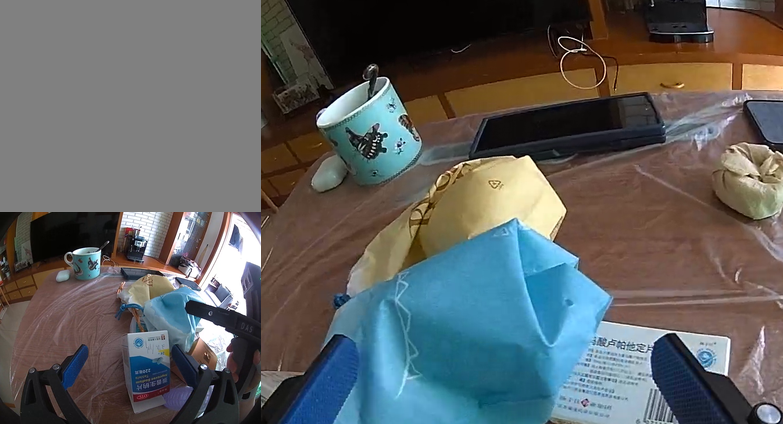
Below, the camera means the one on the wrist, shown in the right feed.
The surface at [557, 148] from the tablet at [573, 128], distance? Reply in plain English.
roughly 2.1 centimeters
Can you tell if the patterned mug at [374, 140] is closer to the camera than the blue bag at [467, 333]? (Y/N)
N
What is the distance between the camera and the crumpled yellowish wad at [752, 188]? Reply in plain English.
18.0 centimeters.
